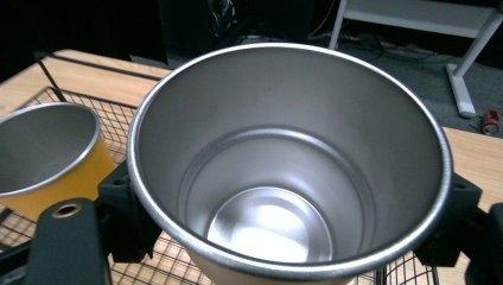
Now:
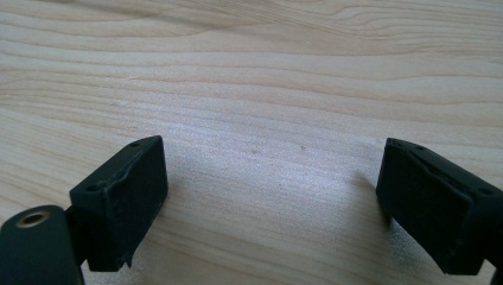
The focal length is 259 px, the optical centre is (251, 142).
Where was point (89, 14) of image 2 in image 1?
out of view
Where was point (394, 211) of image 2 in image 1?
on the gripper
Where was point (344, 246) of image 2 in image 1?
out of view
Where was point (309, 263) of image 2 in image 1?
out of view
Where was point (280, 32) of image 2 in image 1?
out of view
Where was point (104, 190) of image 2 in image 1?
on the gripper
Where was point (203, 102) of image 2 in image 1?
out of view
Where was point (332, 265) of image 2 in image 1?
out of view
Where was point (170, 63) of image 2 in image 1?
out of view
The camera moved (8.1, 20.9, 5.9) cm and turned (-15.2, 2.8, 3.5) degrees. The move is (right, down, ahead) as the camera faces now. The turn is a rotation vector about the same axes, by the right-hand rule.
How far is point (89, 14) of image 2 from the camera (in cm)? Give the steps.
Same point in image 1: out of view, so can't triangulate
Estimated depth ≈ 14.6 cm
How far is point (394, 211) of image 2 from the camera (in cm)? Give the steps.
Same point in image 1: it moves with the camera, so can't triangulate
Estimated depth ≈ 8.7 cm
